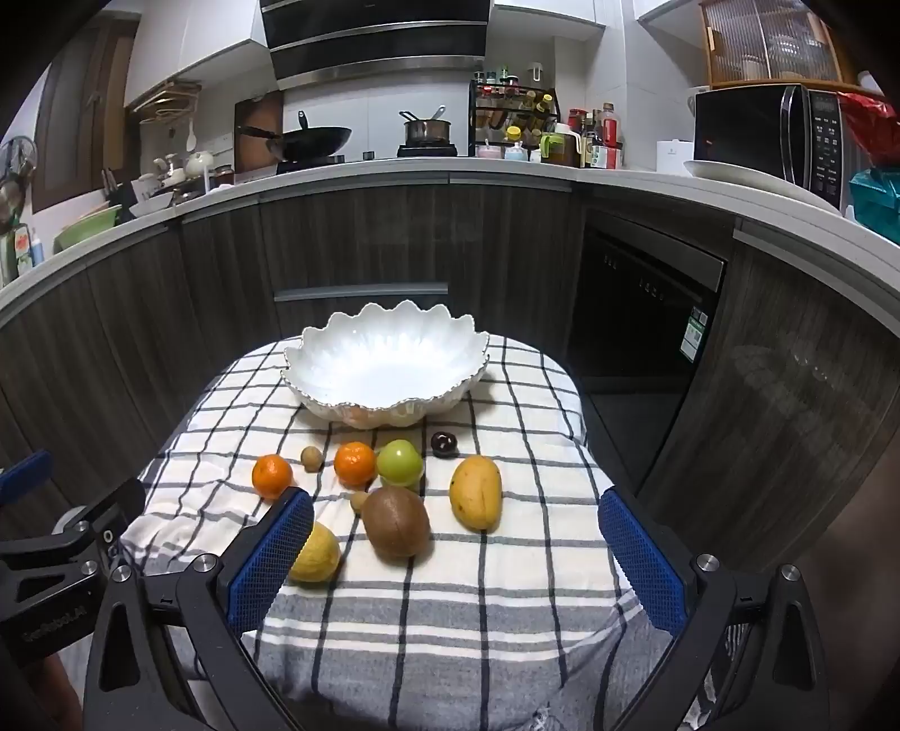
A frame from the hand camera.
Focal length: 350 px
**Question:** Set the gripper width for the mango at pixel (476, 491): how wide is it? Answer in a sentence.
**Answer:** Width-wise, the mango at pixel (476, 491) comes in at 4.9 centimetres.

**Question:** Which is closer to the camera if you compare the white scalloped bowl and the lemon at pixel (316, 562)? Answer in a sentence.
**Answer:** Between the lemon at pixel (316, 562) and the white scalloped bowl, the nearer to the camera turns out to be the lemon.

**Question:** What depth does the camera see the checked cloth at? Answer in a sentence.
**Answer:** The checked cloth has a depth from the camera of 21.8 centimetres.

